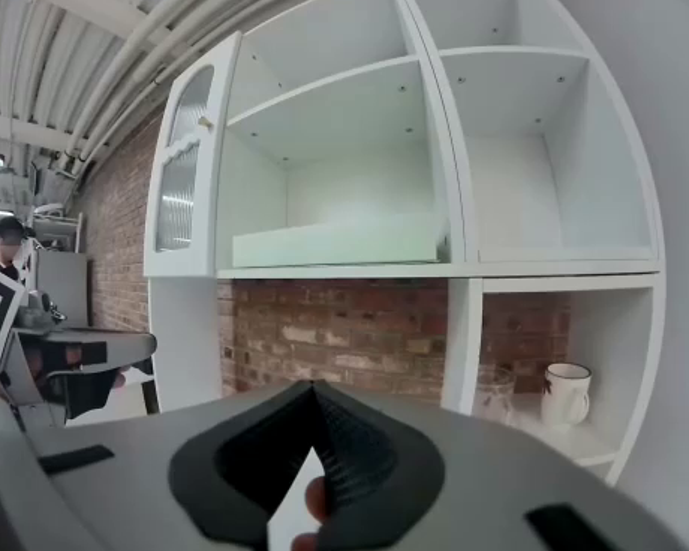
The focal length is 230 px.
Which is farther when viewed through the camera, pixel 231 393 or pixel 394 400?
pixel 231 393

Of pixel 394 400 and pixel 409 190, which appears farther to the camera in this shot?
pixel 409 190

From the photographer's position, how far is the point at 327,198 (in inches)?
22.62

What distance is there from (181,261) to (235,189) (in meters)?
0.191

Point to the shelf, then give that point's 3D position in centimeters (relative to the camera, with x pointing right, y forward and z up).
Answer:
[453,147], at (13.8, 25.1, 15.6)

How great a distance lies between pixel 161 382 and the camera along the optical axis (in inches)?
19.08

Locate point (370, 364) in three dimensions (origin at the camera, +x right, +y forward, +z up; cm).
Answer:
(7.6, 61.0, -24.6)

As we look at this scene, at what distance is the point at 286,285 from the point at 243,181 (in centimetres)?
34.6

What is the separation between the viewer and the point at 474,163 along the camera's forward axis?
46.5cm

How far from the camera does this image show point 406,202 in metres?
0.511

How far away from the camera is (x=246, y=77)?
430 millimetres

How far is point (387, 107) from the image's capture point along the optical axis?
1.226 ft

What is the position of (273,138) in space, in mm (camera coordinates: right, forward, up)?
(-155, 451, 314)

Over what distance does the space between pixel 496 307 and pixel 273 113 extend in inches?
25.62

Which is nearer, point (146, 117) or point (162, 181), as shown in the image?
point (162, 181)

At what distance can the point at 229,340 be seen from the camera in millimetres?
778

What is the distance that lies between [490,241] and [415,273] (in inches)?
12.43

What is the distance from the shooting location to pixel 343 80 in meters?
0.305

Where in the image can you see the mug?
(565, 394)
